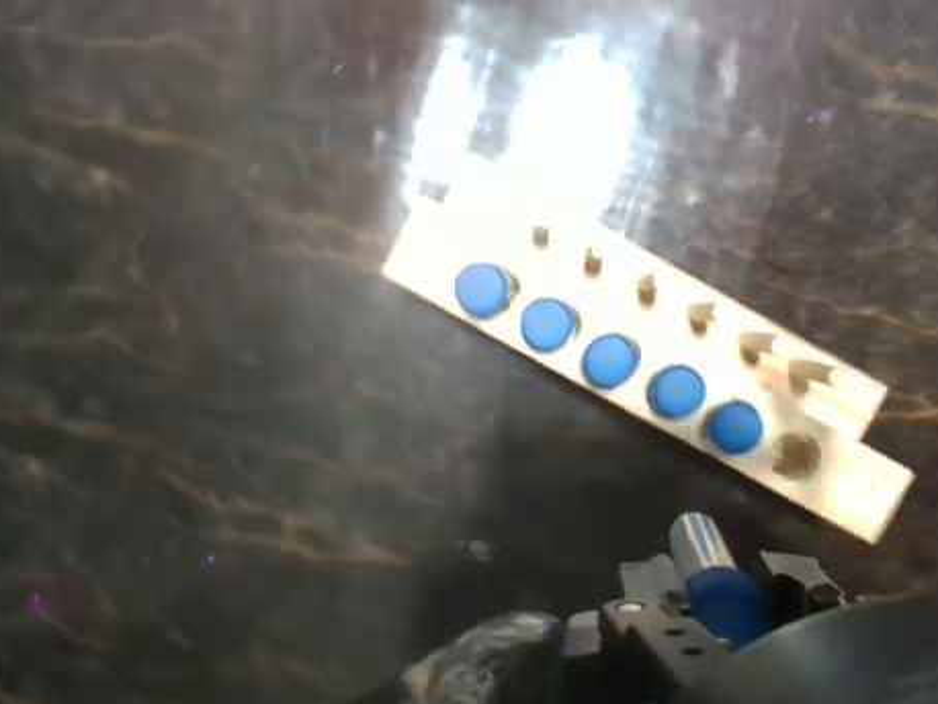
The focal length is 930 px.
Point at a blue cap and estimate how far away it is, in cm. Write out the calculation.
Pixel: (613, 350)
Endpoints: (590, 381), (629, 342)
Apparent size = sqrt((629 - 590)^2 + (381 - 342)^2) = 55 px
Real size ≈ 2.2 cm
Depth = focal length * real size / apparent size = 930 * 2.2 / 55 = 37.2 cm
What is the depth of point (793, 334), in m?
0.469
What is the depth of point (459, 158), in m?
0.458
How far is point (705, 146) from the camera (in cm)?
45.9
